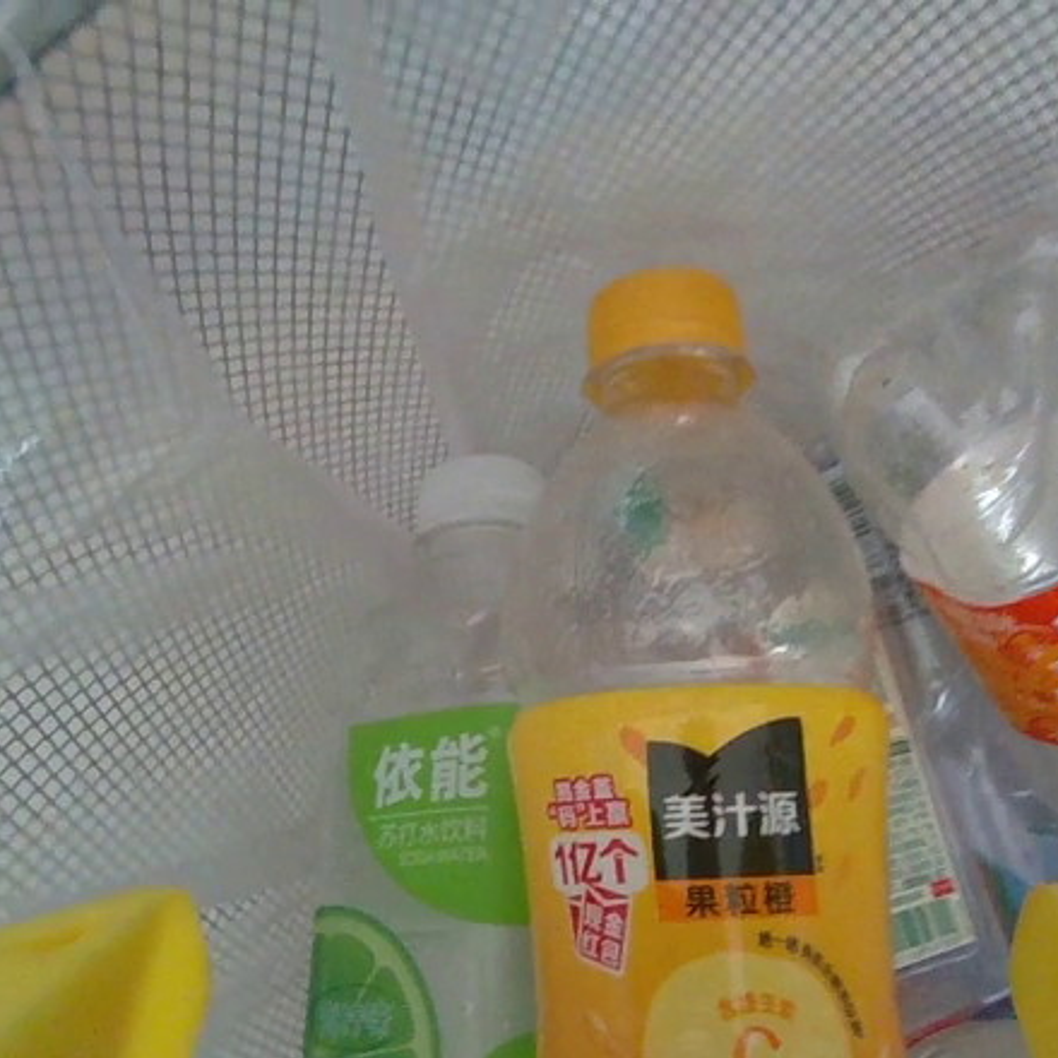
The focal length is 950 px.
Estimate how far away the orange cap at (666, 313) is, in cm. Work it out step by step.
Real size ≈ 2.7 cm
Edges: (589, 321), (739, 306)
Size in pixels = √((739 − 589)² + (321 − 306)²) = 151 px
Distance = focal length × real size ÷ size in pixels = 950 × 2.7 ÷ 151 = 17.0 cm
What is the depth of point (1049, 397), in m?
0.16
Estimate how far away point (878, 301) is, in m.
0.18
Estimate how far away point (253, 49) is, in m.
0.13
